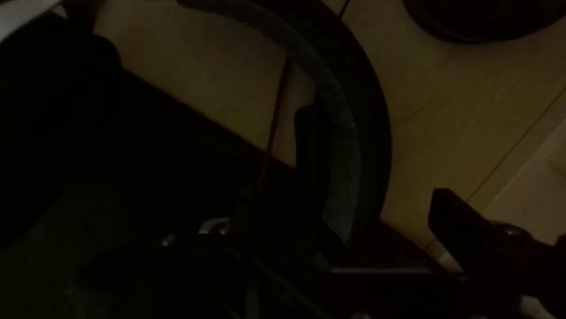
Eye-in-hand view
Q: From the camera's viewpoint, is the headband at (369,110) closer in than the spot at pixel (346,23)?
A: yes
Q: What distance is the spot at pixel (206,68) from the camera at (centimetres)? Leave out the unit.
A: 19
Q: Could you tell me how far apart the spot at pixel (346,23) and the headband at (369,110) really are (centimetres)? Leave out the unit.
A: 6
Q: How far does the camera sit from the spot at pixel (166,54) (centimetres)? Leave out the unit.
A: 18
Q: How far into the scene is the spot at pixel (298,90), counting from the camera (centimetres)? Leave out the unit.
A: 20
